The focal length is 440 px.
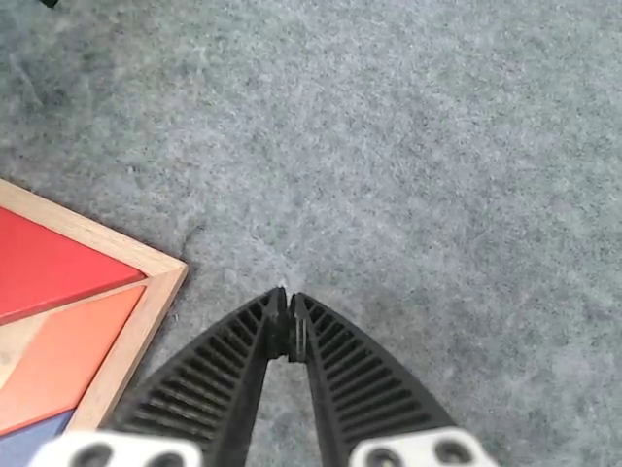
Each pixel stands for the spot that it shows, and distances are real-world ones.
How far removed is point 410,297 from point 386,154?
7.2 cm

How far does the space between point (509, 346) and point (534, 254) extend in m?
0.049

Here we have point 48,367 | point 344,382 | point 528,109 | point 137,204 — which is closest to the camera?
point 344,382

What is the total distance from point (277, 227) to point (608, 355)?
6.46 inches

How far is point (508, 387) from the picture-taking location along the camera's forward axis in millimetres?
190

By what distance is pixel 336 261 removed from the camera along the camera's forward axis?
195 millimetres

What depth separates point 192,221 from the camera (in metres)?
0.190

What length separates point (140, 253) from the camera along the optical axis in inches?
7.00

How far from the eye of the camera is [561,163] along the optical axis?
0.236 metres

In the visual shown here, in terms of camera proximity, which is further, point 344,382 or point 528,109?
point 528,109

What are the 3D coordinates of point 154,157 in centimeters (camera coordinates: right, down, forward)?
(-7.5, -3.4, 19.8)

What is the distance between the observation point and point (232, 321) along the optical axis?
0.116 m

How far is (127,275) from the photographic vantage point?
0.571 feet

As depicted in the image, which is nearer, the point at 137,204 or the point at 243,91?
the point at 137,204

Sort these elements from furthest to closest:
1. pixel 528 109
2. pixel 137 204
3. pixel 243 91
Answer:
pixel 528 109 > pixel 243 91 > pixel 137 204

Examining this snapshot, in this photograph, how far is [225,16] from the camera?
22.9 cm

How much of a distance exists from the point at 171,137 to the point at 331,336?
0.133 metres

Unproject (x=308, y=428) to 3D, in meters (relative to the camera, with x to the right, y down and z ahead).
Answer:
(-0.005, 0.076, 0.171)

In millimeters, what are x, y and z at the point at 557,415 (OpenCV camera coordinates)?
(102, 79, 190)

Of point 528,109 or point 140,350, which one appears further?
point 528,109

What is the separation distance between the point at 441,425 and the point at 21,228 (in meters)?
0.171

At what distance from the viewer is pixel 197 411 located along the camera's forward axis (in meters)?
0.087

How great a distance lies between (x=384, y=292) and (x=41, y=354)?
0.136 m
